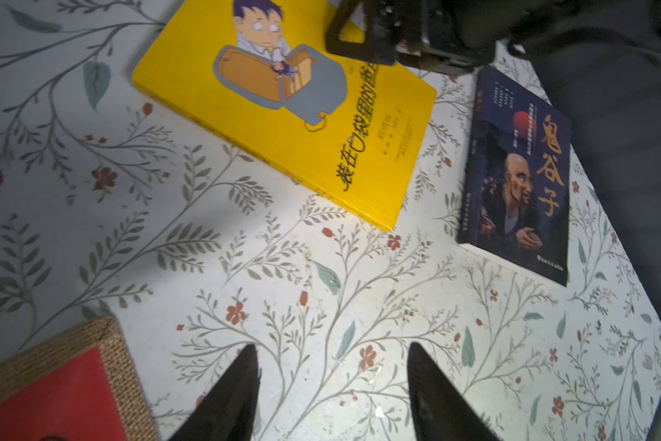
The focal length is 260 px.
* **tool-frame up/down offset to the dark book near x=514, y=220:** down by 2 in
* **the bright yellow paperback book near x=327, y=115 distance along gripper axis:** 6 in
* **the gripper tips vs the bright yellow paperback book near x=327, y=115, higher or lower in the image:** lower
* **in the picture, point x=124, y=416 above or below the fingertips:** below
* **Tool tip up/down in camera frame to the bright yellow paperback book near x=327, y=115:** up
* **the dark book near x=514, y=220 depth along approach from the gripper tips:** 7 in
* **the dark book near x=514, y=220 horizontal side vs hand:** right
